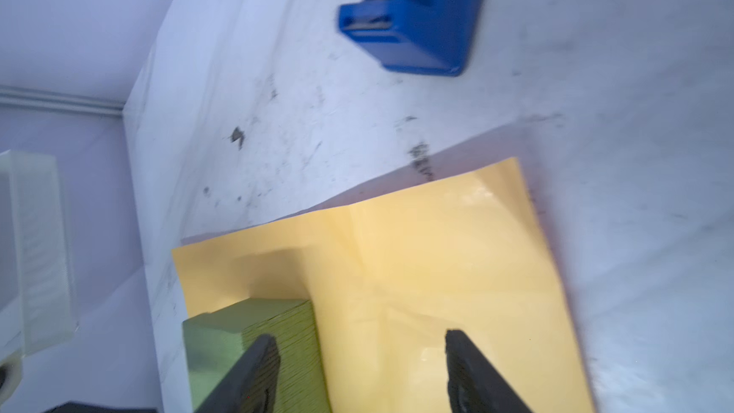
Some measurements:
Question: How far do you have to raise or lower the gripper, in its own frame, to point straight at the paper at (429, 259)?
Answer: Move the gripper 1.7in down.

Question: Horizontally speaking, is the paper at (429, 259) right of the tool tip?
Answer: Yes

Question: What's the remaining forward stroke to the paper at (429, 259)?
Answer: About 3.7in along the axis.

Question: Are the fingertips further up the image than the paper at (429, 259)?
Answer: No.

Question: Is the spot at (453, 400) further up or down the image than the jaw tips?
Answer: The spot at (453, 400) is further down in the image.

